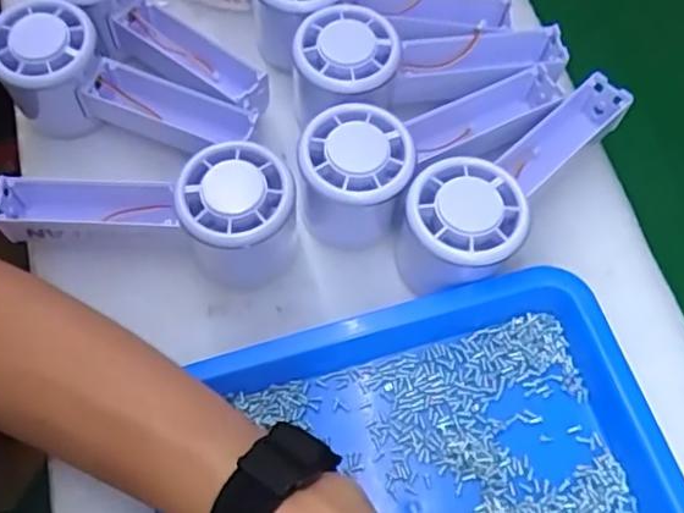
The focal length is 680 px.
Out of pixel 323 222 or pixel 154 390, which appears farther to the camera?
pixel 323 222

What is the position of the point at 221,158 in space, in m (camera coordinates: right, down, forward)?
(-0.059, -0.048, 0.335)

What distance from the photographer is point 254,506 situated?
24.9 cm

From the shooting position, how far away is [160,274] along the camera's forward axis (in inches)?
14.59

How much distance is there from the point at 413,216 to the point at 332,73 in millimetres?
93

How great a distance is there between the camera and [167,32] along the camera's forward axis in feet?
1.33

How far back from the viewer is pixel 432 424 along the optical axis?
12.98 inches

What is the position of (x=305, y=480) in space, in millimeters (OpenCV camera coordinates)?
(-13, 83, 252)

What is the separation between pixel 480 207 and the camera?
0.33 m

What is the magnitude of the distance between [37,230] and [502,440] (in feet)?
0.83

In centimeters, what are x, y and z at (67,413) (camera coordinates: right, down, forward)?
(-11.2, 6.4, 27.5)

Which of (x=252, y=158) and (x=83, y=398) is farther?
(x=252, y=158)

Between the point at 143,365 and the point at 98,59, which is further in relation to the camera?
the point at 98,59

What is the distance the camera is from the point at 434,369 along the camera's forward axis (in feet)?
1.12

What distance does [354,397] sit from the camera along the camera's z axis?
1.112ft

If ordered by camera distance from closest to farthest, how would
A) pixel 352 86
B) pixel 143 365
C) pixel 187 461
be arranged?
pixel 187 461
pixel 143 365
pixel 352 86

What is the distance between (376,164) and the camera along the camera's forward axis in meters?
0.34

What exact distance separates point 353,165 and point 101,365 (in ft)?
0.49

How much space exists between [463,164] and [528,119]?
6.1cm

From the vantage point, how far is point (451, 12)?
1.325 feet

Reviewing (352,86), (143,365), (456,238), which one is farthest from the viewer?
(352,86)

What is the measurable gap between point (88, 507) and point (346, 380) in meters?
0.14

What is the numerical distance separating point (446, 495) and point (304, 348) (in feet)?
0.31
